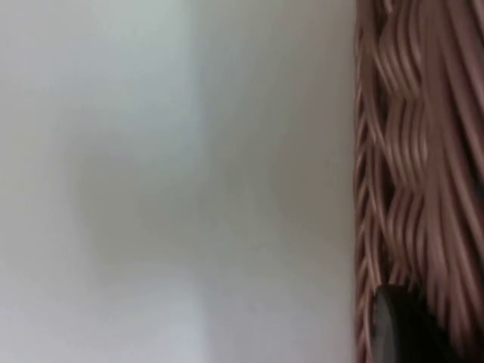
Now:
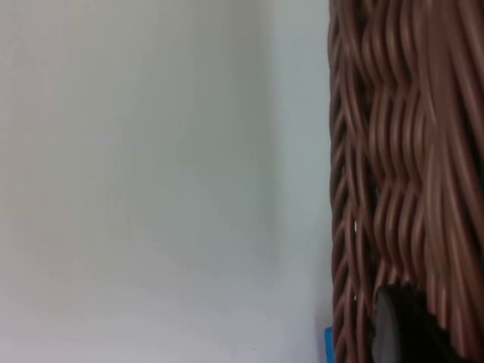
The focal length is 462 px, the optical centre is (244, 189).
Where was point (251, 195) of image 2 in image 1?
out of view
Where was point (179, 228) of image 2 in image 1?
out of view
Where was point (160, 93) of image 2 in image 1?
out of view
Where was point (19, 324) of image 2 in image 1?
out of view
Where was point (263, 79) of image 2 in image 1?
[286, 256]
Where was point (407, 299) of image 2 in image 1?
on the gripper
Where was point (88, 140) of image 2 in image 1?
out of view
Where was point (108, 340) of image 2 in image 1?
out of view
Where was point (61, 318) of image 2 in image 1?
out of view
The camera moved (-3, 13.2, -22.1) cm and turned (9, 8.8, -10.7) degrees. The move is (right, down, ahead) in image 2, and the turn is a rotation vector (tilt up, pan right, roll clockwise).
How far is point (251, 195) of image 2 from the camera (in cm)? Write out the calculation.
Match in image 1: out of view, so can't triangulate
Estimated depth ≈ 36.4 cm
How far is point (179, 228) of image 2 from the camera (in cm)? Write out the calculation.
Match in image 1: out of view, so can't triangulate
Estimated depth ≈ 33.3 cm
